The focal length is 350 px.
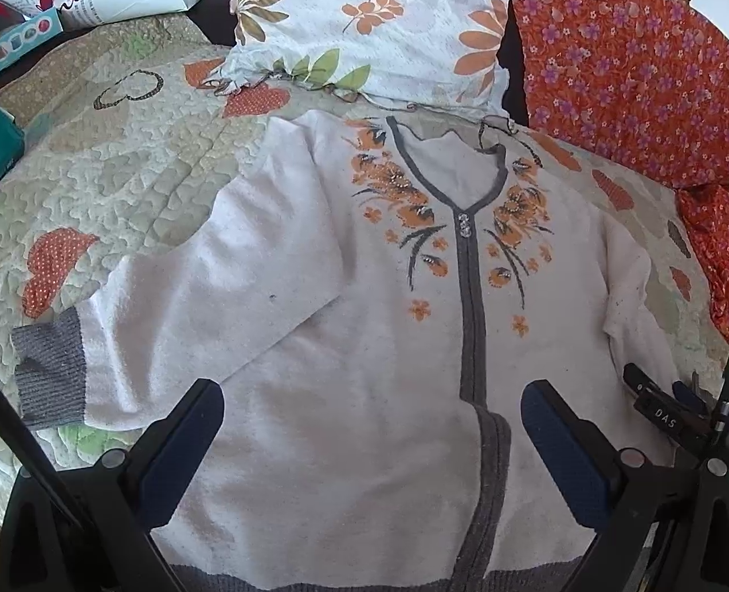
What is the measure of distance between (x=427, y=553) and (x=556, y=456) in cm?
13.8

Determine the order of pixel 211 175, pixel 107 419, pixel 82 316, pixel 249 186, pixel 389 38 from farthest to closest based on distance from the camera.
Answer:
pixel 389 38, pixel 211 175, pixel 249 186, pixel 82 316, pixel 107 419

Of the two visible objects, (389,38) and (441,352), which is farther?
(389,38)

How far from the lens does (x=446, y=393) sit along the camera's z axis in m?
0.227

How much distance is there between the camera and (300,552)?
158mm

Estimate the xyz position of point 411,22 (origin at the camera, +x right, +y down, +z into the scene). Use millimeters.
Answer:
(60, -355, 354)

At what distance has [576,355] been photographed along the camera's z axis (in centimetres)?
26.3

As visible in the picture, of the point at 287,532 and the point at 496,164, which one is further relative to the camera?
the point at 496,164

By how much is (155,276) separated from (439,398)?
0.213 meters

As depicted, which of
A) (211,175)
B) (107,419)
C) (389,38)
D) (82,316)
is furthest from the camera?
(389,38)

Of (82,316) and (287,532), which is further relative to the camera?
(82,316)

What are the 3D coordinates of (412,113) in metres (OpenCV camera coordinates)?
(0.065, -0.246, 0.426)

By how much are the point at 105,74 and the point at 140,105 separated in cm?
16.5

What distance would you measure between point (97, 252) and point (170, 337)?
0.116 metres

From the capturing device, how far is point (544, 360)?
253 mm

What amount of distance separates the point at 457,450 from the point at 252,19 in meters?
0.556

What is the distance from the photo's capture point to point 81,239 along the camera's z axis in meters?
0.232

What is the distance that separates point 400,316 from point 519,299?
110mm

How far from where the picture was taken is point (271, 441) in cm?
19.3

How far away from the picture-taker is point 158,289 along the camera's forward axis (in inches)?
8.53

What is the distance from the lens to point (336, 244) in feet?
0.842

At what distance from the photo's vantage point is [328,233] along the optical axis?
259mm

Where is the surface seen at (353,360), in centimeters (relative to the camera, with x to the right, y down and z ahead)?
(-0.7, 4.2, 22.6)
